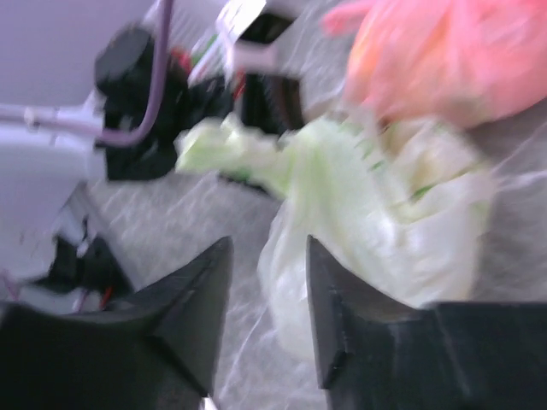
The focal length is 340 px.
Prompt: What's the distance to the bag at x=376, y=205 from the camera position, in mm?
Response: 239 millimetres

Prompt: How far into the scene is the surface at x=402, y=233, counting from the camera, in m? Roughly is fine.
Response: 0.23 metres

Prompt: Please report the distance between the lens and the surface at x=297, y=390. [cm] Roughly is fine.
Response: 39 centimetres

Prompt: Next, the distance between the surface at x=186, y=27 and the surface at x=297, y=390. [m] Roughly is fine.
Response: 0.69 metres

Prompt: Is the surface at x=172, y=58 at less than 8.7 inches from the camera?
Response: No

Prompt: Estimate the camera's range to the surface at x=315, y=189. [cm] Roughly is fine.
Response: 25 centimetres

